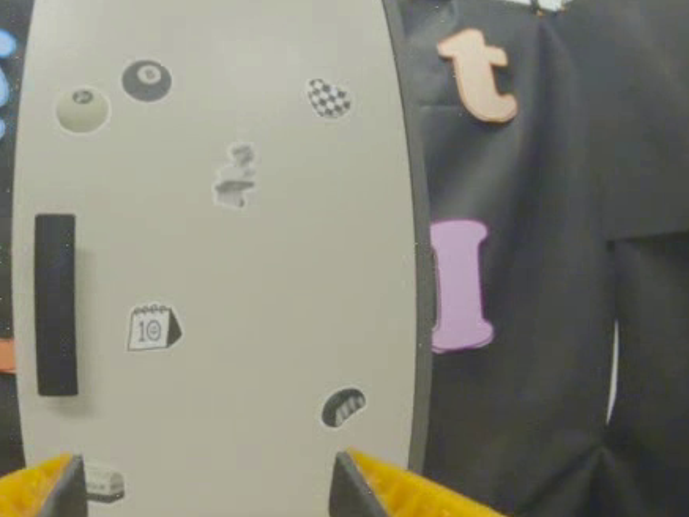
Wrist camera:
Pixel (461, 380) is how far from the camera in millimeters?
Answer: 990
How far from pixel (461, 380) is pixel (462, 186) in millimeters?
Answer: 441
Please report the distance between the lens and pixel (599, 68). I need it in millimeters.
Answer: 1003
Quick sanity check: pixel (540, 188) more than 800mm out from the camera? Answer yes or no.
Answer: yes
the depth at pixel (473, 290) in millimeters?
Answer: 1000
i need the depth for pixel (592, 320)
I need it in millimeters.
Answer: 1036
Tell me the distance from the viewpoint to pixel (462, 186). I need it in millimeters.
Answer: 1016
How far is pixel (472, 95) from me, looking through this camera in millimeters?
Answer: 1024
